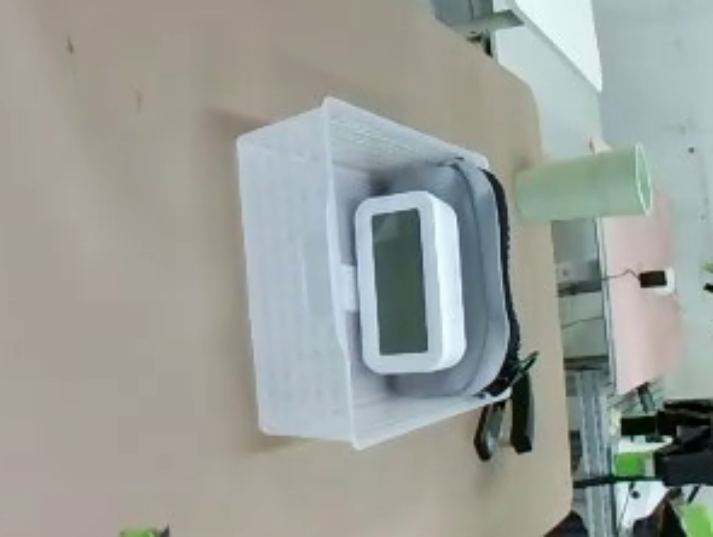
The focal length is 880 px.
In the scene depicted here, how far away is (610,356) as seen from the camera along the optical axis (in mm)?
1908

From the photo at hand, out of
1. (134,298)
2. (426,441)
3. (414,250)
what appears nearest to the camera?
(134,298)

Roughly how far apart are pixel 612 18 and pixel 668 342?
165.5 cm

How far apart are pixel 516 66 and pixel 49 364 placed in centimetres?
123.4

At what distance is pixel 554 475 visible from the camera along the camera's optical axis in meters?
1.09

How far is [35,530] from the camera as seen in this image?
1.253 feet

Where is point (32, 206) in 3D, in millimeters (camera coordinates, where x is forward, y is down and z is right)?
(404, -30, -157)

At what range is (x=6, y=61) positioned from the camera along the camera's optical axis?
0.40 metres

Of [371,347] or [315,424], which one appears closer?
[315,424]

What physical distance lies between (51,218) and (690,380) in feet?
10.32

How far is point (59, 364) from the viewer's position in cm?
40.9

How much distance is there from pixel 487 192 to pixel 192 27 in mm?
280

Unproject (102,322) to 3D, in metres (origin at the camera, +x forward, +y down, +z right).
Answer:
(0.439, 0.028, -0.131)

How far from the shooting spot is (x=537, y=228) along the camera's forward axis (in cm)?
114.0

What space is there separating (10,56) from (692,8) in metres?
3.41

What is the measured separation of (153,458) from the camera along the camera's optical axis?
46.1 cm

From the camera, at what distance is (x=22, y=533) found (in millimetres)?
375

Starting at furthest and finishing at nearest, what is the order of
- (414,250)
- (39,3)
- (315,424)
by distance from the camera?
(414,250) > (315,424) > (39,3)

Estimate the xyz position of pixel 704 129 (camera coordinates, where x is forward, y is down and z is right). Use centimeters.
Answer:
(326.1, -55.1, 137.8)

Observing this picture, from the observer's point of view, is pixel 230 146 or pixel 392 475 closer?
pixel 230 146

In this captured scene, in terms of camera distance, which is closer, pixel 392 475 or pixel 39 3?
pixel 39 3

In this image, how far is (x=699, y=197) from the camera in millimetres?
3265

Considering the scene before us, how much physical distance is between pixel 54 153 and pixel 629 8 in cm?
339.4
